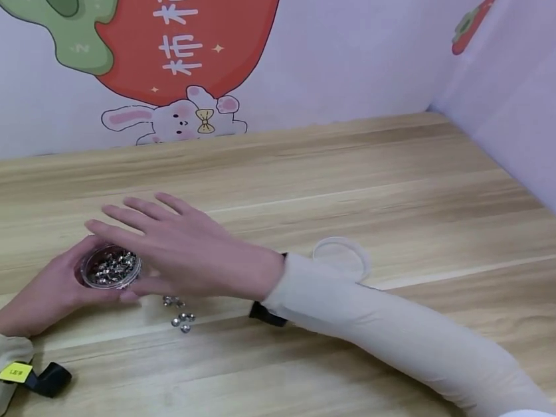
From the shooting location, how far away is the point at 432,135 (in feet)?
2.008

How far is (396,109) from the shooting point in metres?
0.651

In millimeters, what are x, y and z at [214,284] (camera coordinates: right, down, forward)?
(-53, 72, 260)

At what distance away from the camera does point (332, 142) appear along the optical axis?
576mm

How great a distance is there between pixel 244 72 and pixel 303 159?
0.181m

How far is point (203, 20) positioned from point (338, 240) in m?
0.374

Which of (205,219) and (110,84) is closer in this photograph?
(205,219)

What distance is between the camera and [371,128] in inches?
24.11

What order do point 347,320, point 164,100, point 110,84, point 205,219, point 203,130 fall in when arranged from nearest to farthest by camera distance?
point 347,320 < point 205,219 < point 110,84 < point 164,100 < point 203,130

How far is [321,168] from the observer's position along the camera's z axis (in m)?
0.532

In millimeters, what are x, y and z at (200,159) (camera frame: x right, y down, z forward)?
(-130, -91, 514)

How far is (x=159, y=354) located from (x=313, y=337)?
0.168 metres

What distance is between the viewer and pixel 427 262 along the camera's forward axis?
438mm

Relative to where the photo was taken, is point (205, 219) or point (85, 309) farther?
point (85, 309)

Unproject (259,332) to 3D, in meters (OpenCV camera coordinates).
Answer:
(-0.021, 0.152, 0.350)

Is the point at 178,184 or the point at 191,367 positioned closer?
the point at 191,367

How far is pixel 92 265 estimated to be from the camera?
0.365 metres

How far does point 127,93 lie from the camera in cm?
44.8

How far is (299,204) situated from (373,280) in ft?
0.486

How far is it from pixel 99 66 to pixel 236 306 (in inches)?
15.67

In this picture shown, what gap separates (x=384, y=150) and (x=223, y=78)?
30.6cm

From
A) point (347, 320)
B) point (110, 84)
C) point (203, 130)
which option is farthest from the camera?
point (203, 130)

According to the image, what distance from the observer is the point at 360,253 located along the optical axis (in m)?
0.433
